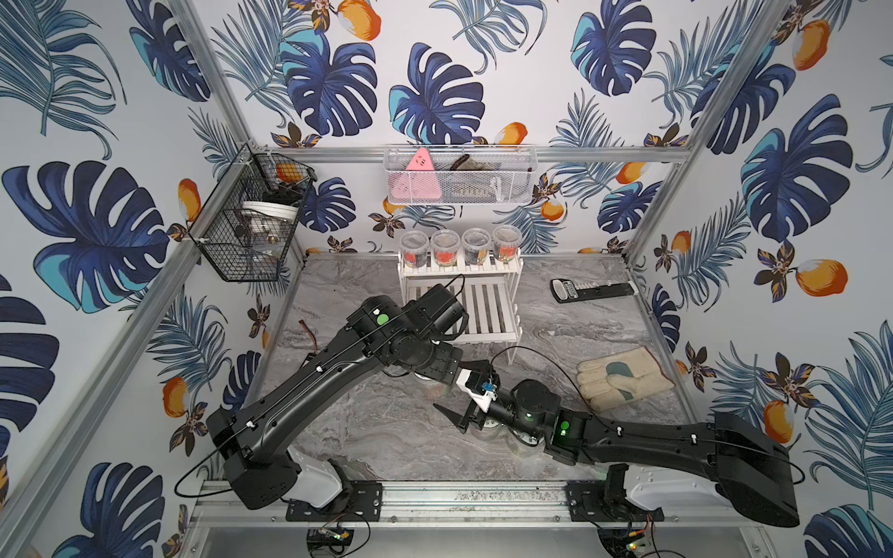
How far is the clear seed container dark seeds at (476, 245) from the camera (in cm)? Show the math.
Edges: (476, 226), (476, 264)
Physical size ≈ 9.0 cm
Size in the image = 264 - 226 = 38 px
Focal length ≈ 350 px
Distance from the camera = focal length · physical size / size in the image = 350 · 9.0 / 38 = 82.9 cm
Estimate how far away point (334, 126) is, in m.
0.918
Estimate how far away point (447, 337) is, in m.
0.554
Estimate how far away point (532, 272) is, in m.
1.199
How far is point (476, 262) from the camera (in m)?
0.821
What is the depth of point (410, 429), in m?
0.869
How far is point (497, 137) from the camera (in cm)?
93.9
